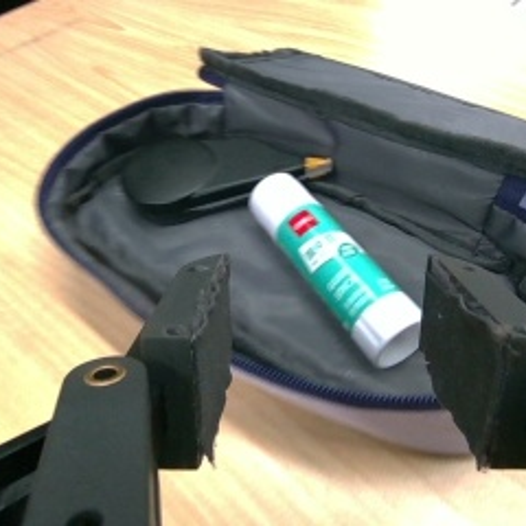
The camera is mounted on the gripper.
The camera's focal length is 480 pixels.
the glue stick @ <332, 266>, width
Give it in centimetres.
2.5 centimetres.
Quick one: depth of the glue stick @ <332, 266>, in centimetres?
18.1 centimetres.
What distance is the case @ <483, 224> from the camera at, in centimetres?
20.2 centimetres.
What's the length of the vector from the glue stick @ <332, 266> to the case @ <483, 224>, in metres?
0.072 metres.
